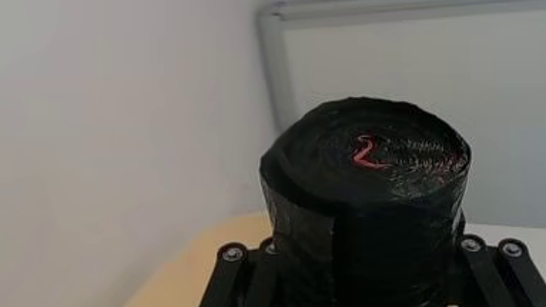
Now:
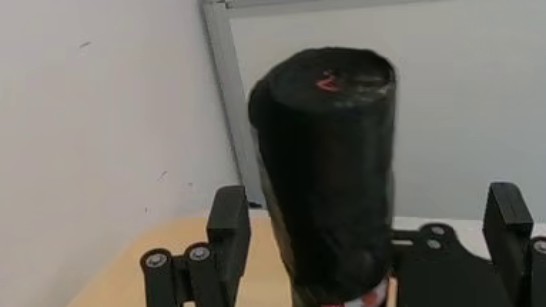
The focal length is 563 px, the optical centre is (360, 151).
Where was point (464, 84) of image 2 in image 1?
[506, 95]
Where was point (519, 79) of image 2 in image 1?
out of view
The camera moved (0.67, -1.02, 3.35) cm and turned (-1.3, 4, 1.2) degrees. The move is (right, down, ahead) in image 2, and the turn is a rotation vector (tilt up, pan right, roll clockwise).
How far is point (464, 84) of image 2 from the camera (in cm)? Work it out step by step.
Same point in image 1: (506, 95)
Lens distortion: small
Corrected for the turn = (506, 95) rotated by (1.3, -4, -1.2) degrees = (464, 80)
Parallax in y = 80 - 84 = -4 px, too small to triangulate
Depth ~ 71.9 cm
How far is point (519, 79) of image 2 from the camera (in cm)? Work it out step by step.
Same point in image 1: out of view, so can't triangulate
Depth ~ 70.6 cm
